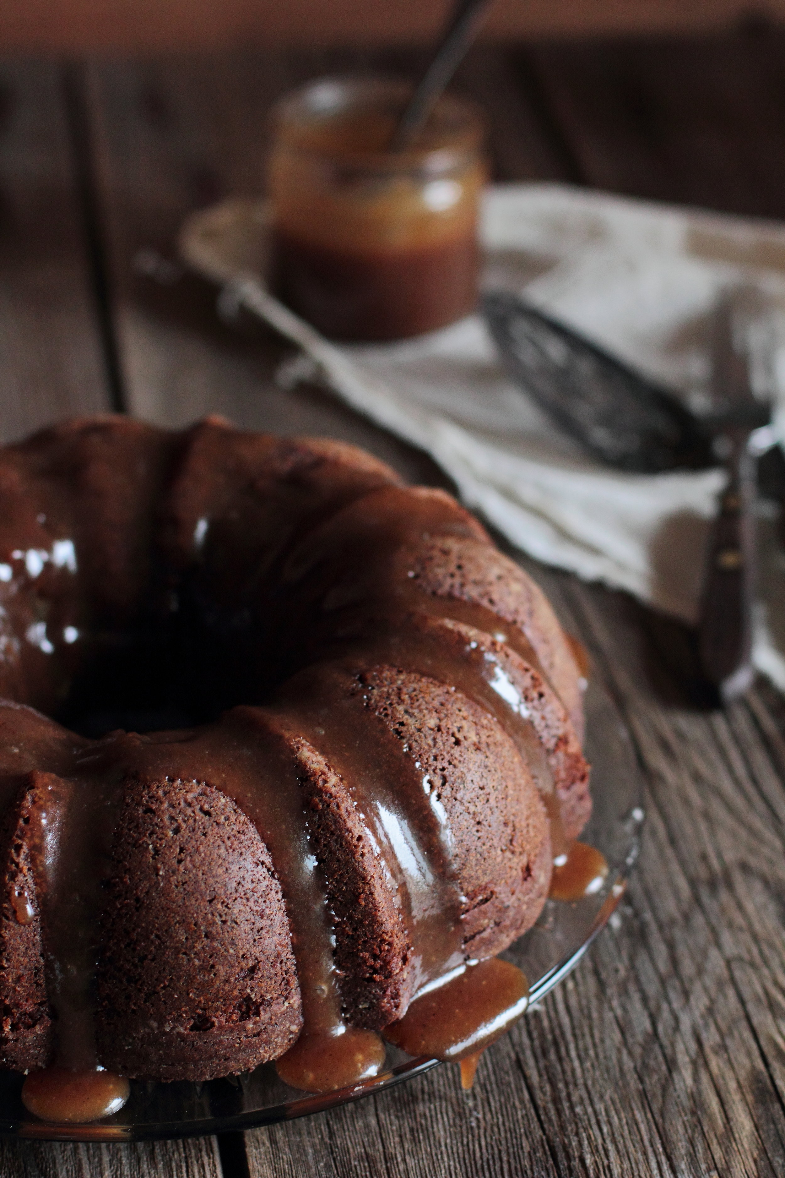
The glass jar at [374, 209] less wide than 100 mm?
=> Yes
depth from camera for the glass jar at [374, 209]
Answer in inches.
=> 25.4 in
